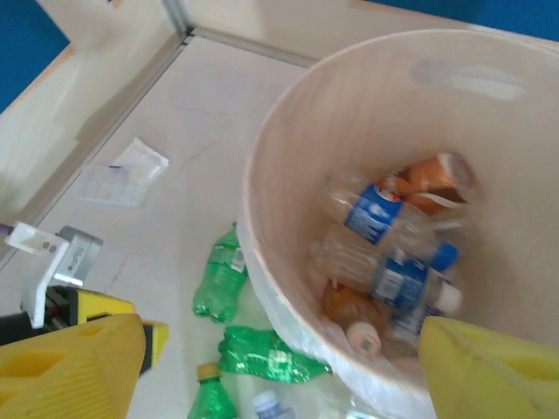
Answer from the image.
Which half of the photo should I crop off to keep the binned bottles @ <384, 218>, left or right?
Answer:
Left
Would it be wrong to say the binned bottles @ <384, 218> is in the right half of the picture?
Answer:
No
